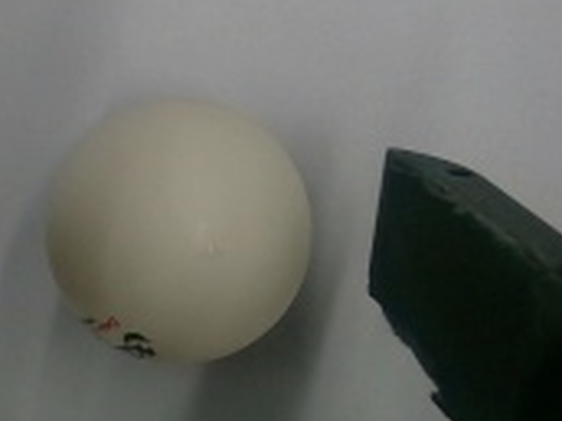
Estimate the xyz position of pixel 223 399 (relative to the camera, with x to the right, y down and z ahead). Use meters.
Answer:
(-0.011, 0.035, 0.134)

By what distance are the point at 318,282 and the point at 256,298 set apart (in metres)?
0.03

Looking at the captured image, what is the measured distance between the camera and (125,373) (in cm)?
13.2

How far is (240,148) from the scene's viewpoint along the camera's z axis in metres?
0.10

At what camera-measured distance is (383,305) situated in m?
0.10

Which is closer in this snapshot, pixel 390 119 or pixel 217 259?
pixel 217 259

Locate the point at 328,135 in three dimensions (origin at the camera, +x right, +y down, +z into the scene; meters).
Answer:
(0.008, -0.014, 0.132)

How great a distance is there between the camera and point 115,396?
13.3 cm

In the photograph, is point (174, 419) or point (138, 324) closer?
point (138, 324)

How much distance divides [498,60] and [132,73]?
2.55 inches

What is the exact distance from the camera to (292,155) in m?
0.13

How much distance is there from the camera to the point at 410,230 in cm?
9.6

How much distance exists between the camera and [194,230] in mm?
95

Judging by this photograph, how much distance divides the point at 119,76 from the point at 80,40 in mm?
10

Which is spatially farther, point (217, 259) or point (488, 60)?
point (488, 60)

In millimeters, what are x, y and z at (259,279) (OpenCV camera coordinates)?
(-3, 9, 102)

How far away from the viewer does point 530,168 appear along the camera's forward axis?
0.14 metres

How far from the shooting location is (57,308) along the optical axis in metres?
0.13
